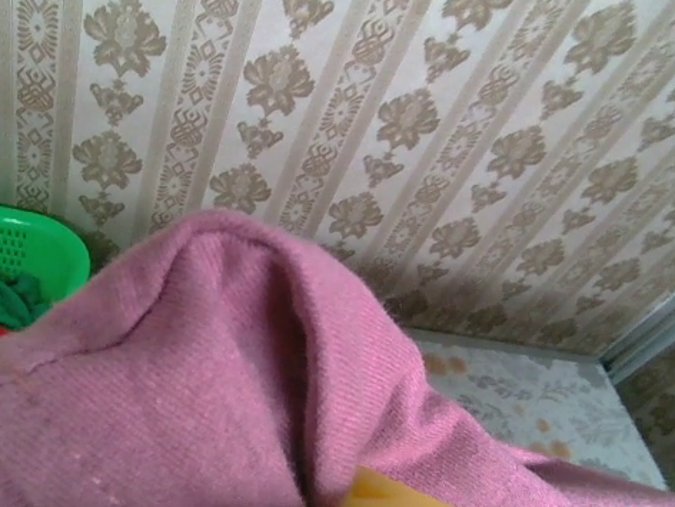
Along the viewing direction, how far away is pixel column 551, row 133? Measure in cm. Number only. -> 62.9
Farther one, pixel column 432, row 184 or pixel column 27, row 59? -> pixel column 432, row 184
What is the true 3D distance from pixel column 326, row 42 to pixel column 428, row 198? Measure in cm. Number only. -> 22.9
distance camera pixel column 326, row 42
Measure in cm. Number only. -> 51.8
